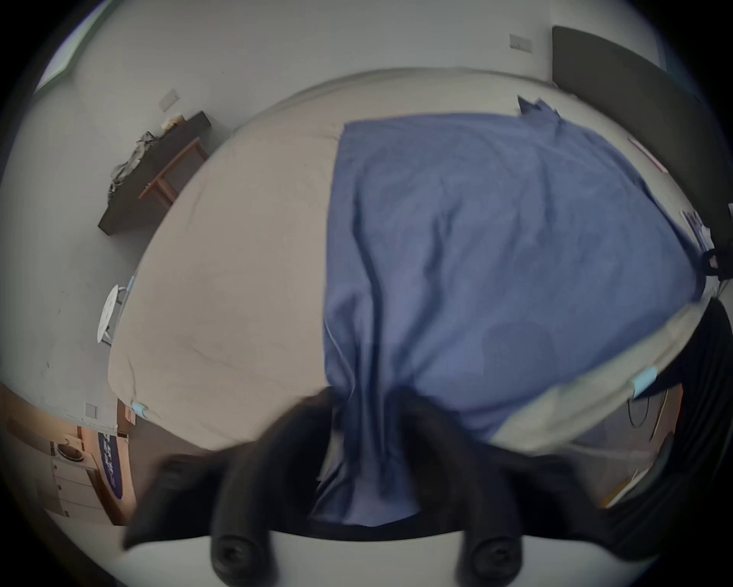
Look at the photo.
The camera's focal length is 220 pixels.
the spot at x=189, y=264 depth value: 27.8 centimeters.
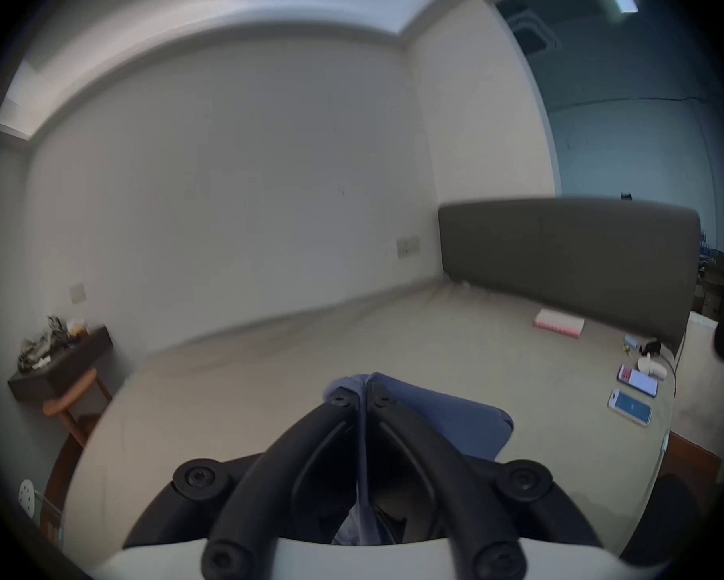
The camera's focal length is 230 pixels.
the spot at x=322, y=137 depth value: 107.4 centimeters.
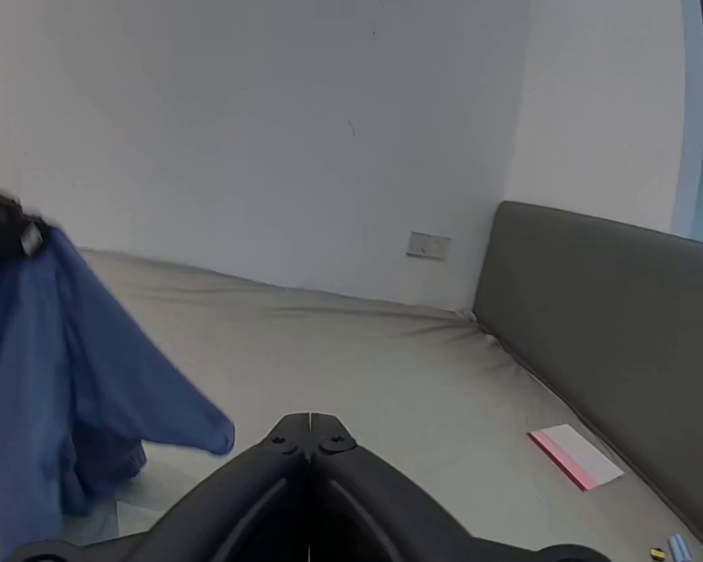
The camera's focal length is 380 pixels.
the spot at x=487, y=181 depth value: 148.8 centimeters.
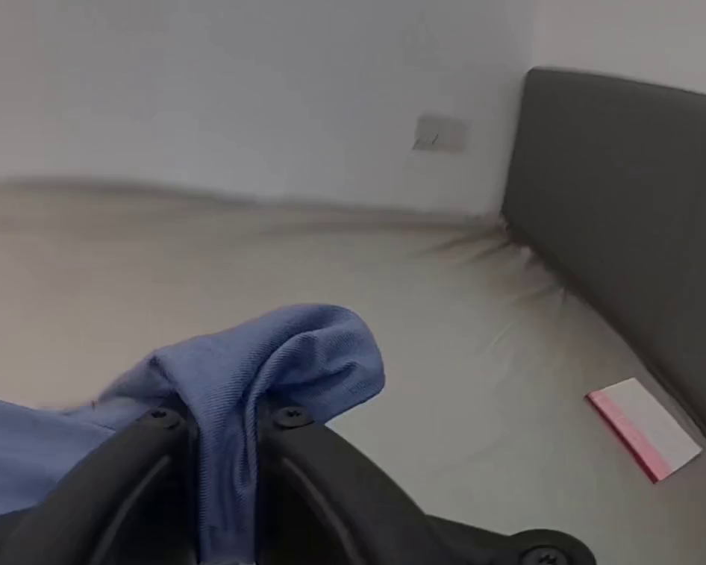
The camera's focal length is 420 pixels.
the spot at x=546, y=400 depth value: 66.4 centimeters.
